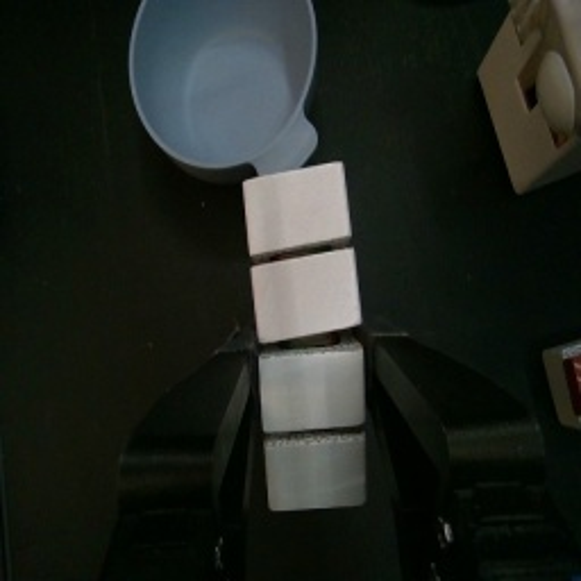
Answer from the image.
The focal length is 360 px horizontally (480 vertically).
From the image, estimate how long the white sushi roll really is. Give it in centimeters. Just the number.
3.3
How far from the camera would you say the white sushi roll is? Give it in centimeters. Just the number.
11.3
